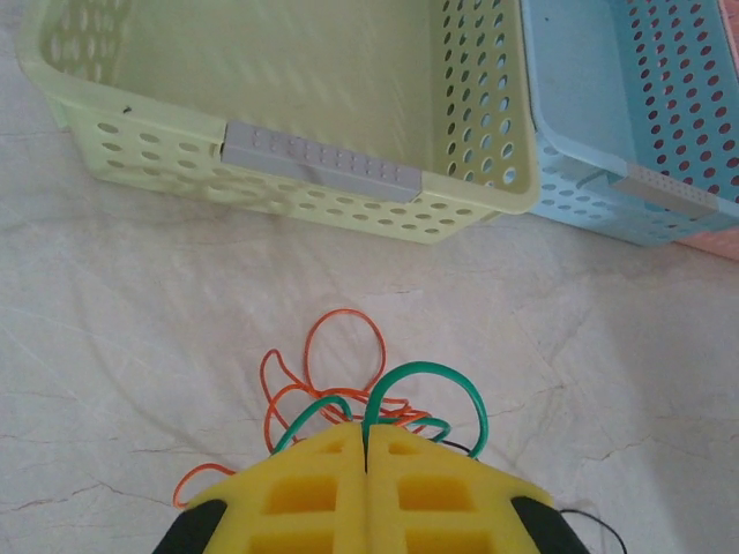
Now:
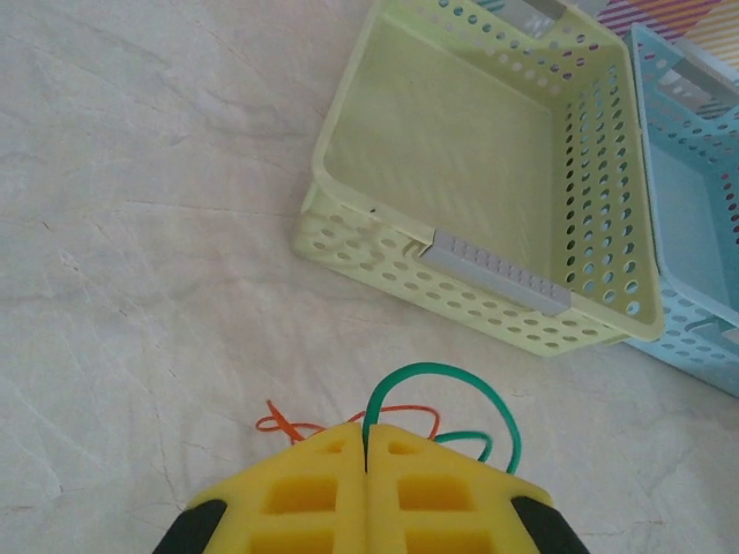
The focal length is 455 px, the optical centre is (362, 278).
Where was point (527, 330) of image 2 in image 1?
[399, 220]
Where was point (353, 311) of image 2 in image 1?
[190, 234]
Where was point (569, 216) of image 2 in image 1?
[448, 74]
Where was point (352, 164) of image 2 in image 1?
[162, 47]
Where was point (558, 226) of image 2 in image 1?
[438, 89]
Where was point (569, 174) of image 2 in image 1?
[446, 21]
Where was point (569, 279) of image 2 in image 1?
[451, 151]
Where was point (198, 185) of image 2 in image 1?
out of view
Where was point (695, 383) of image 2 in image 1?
[598, 239]
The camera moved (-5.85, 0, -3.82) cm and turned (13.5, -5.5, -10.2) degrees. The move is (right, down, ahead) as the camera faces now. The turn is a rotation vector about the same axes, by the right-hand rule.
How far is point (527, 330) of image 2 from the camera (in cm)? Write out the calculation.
Same point in image 1: (399, 220)
Lens distortion: small
Corrected for the turn = (399, 220) rotated by (-13.5, 5.5, 10.2) degrees = (444, 339)
Disparity in x = 444 - 527 = -83 px
Pixels from centre = 444 - 362 = 82 px
Depth = (focal length · move right - pixels from centre · move ahead) / disparity = (455 · (-5.85) - 82 · (-3.82)) / (-83) = (-2661.75 - (-313.24)) / (-83) = -2348.51 / (-83) = 28.3 cm
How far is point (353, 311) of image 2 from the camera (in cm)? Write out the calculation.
Same point in image 1: (190, 234)
Lens distortion: small
Corrected for the turn = (190, 234) rotated by (-13.5, 5.5, 10.2) degrees = (239, 316)
Disparity in x = 239 - 353 = -114 px
Pixels from centre = 239 - 362 = -123 px
Depth = (focal length · move right - pixels from centre · move ahead) / disparity = (455 · (-5.85) - (-123) · (-3.82)) / (-114) = (-2661.75 - 469.86) / (-114) = -3131.61 / (-114) = 27.5 cm
